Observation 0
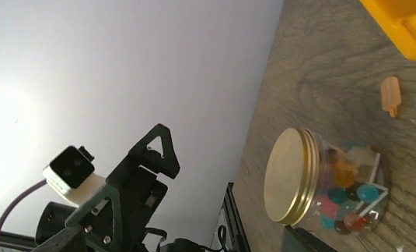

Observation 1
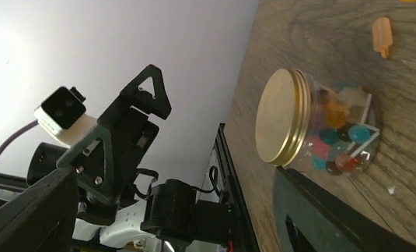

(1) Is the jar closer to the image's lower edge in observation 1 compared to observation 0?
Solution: no
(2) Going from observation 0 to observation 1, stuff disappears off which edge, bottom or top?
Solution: top
